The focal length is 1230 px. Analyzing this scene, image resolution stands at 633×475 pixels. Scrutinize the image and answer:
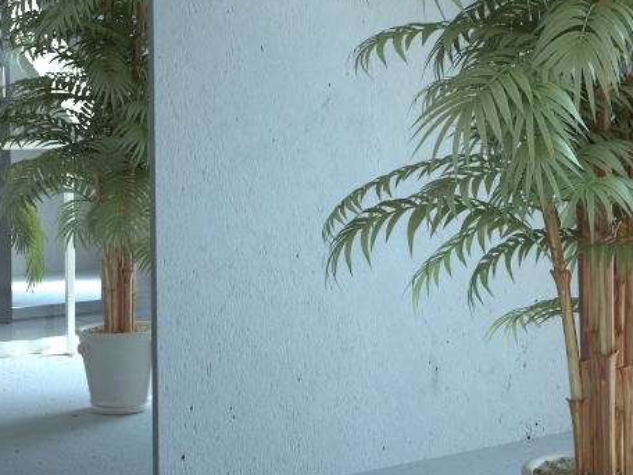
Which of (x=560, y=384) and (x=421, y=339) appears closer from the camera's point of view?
(x=421, y=339)

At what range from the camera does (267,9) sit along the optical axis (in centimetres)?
299

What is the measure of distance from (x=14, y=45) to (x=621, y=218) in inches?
53.4

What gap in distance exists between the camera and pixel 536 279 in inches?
138

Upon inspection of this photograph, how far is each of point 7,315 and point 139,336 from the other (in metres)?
0.32

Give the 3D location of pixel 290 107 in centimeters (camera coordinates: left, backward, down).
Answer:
(6, -304, -32)

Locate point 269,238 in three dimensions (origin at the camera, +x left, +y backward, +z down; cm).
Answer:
(11, -303, 0)

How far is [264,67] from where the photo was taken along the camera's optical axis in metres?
3.00

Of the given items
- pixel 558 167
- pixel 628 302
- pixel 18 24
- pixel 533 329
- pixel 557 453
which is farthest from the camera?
pixel 533 329

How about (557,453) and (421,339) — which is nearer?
(557,453)

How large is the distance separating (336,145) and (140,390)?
0.78 m

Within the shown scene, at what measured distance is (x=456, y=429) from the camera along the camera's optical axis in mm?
3385

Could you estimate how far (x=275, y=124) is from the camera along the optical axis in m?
3.02

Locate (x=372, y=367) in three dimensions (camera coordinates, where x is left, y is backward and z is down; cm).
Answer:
(-15, -322, 33)

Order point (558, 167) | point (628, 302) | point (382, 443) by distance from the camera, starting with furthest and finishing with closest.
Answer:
1. point (382, 443)
2. point (628, 302)
3. point (558, 167)

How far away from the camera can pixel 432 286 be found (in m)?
3.31

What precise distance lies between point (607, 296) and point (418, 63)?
1.27 metres

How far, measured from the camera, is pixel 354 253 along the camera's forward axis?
3172 millimetres

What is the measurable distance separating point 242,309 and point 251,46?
0.64m

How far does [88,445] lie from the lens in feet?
9.29

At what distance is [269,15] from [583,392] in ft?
4.15

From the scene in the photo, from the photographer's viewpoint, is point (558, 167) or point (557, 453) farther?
point (557, 453)

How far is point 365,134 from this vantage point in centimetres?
317
